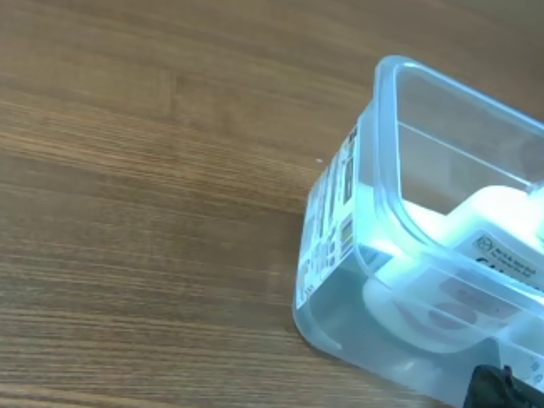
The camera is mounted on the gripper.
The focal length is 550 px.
Q: So how far away from us is the spot at pixel column 325, row 270 in this picture? [centimetres]
A: 25.4cm
Q: Depth to the spot at pixel column 399, row 260, please. [centimetres]
A: 21.5cm
Q: distance from camera to the spot at pixel column 27, row 385? [centimetres]
A: 19.9cm
Q: Depth reading at the spot at pixel column 46, row 270? [centimetres]
A: 23.2cm
Q: Is the separation between the spot at pixel column 457, row 228 and the camera under 10cm?
A: nope
